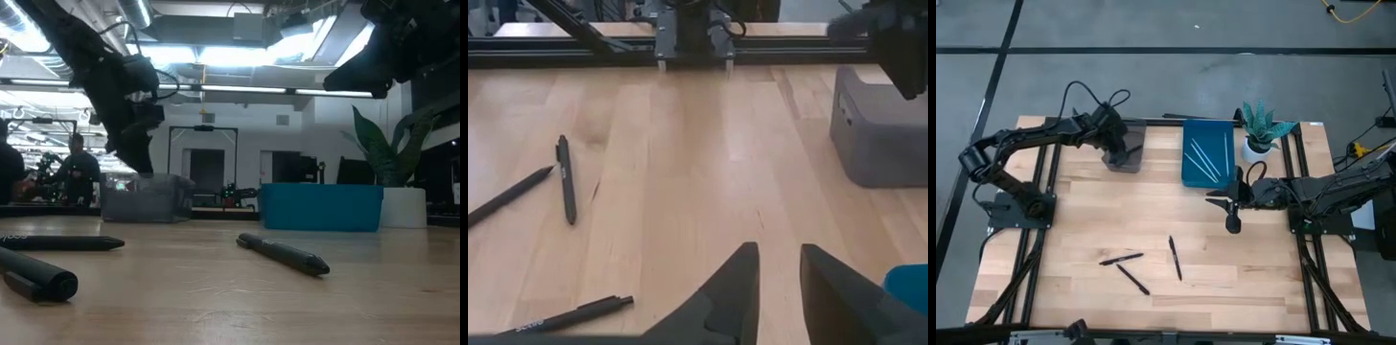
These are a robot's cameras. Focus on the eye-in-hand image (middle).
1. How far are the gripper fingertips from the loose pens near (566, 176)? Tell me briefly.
34.6cm away.
